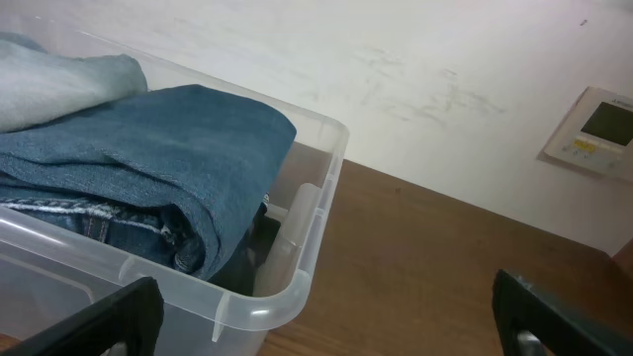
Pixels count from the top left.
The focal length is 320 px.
<question>Relative to the gripper, how far over to the left or right is the light denim at [53, 85]?</question>
<answer>21.4 centimeters to the left</answer>
<question>Determine the left-right offset of the blue garment at [183, 146] from the fingertips.</question>
<answer>9.1 centimeters to the left</answer>
<question>Looking at this photo, what's the depth of the light denim at [53, 85]?</question>
<answer>approx. 26.0 centimeters</answer>
<question>Seen from my wrist camera, is the light denim at [53, 85] above or below my line, and how far?</question>
<answer>3.1 centimeters up</answer>
